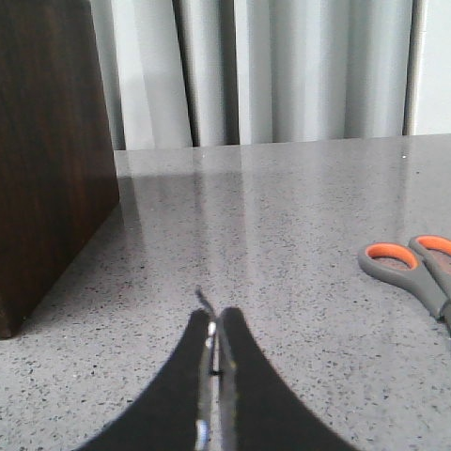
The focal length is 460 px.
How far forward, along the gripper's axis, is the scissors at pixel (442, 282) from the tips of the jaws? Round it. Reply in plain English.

That'd be 16 cm.

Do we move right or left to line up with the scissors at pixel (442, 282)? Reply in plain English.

The answer is right.

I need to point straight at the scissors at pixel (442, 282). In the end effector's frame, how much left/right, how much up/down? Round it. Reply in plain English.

Move 14 cm right and 7 cm down.

